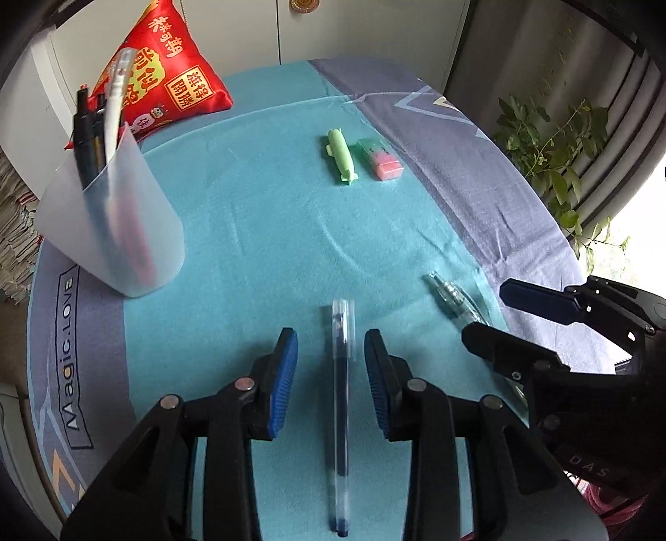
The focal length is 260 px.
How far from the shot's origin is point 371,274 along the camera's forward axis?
157mm

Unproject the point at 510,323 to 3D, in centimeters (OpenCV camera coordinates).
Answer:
(12.3, 3.6, 14.5)

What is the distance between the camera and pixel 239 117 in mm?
228

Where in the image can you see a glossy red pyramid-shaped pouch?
(167, 79)

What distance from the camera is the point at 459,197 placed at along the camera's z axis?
191 millimetres

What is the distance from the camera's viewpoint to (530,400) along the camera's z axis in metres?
0.072

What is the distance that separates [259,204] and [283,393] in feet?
0.442

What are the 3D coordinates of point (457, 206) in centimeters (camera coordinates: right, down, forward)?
(10.0, -5.3, 18.7)

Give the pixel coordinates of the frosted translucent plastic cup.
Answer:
(113, 225)

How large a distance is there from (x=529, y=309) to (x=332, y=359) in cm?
12.3

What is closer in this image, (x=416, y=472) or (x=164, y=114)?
(x=416, y=472)

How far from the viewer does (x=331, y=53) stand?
46.2cm

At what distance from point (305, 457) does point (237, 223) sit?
155mm

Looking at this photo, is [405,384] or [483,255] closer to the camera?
[405,384]

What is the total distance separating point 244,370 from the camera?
127 millimetres

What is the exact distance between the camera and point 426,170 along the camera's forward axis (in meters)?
0.203

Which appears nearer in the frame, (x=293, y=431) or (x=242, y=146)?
(x=293, y=431)

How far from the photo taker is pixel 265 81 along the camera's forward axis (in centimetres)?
27.4

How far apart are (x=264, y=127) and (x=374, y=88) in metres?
0.164

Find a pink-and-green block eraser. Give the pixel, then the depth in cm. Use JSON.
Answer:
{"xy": [381, 160], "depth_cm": 19.0}
